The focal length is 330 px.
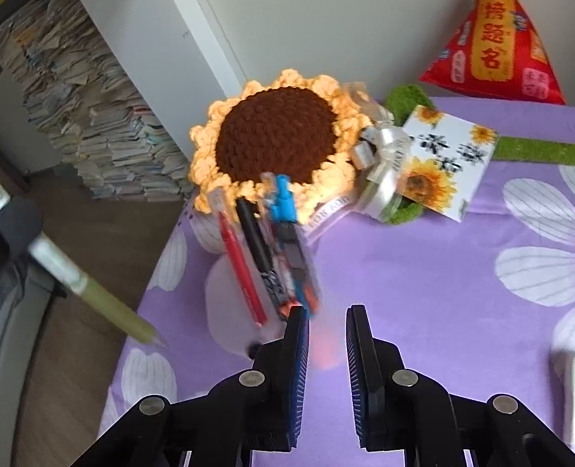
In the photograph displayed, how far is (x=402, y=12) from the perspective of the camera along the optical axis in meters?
0.43

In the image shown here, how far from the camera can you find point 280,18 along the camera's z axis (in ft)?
1.68

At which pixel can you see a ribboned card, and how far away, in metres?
[442,164], 0.265 metres

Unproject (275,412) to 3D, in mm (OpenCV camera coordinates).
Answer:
(-4, 43, 72)

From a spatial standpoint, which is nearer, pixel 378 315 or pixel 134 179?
pixel 378 315

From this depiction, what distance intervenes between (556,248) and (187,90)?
707 millimetres

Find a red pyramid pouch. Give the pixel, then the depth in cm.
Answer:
(496, 47), 31.4 cm

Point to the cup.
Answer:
[229,308]

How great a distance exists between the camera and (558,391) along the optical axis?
15.5 cm

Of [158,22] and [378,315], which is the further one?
[158,22]

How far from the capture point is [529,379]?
0.17 metres

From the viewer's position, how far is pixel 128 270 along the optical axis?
3.865ft

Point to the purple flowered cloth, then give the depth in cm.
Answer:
(437, 292), 23.6 cm

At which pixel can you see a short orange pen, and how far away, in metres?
(328, 354), 0.235 metres

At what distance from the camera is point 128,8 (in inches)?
18.88

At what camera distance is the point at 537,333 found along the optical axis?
0.18m

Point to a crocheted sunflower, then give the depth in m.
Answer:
(277, 137), 0.295 m

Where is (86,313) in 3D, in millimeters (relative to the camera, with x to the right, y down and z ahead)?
(-840, 324, 1153)

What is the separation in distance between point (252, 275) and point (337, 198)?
0.13 m

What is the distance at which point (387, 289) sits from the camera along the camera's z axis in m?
0.25

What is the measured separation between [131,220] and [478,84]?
1.37m

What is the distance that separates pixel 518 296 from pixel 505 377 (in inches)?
2.57

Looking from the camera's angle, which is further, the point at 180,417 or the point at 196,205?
the point at 196,205
